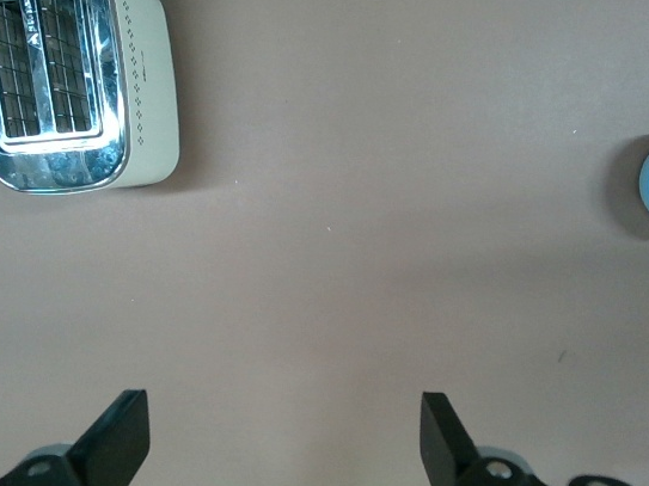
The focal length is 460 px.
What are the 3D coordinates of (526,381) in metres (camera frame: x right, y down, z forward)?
(0.283, 0.195, 0.653)

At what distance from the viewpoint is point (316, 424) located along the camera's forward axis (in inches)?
26.32

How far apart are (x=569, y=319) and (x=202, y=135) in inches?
21.85

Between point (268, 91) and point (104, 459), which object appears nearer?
point (104, 459)

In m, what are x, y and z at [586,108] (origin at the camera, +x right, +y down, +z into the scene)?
(0.333, -0.172, 0.594)

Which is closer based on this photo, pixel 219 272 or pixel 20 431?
pixel 219 272

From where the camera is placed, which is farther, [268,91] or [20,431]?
[20,431]

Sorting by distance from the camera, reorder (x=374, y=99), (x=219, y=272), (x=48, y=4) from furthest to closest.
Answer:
(x=219, y=272)
(x=374, y=99)
(x=48, y=4)

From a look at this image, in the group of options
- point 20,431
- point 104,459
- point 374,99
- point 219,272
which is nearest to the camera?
point 104,459

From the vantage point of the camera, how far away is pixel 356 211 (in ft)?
2.034

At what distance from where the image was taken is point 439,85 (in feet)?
1.945

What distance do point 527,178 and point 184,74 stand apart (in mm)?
467

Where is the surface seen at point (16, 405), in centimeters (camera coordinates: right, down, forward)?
(-46.0, 24.3, 67.3)

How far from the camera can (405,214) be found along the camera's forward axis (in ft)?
2.031

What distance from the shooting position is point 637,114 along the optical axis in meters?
0.594

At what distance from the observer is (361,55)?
588 mm

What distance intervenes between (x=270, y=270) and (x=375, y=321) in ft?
0.531

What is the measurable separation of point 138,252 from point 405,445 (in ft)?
1.547

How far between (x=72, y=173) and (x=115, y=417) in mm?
395

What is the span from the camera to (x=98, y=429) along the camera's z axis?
4.81 inches

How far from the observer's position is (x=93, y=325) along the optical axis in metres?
0.651

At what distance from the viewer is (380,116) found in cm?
60.0

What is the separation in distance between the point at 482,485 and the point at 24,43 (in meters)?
0.571
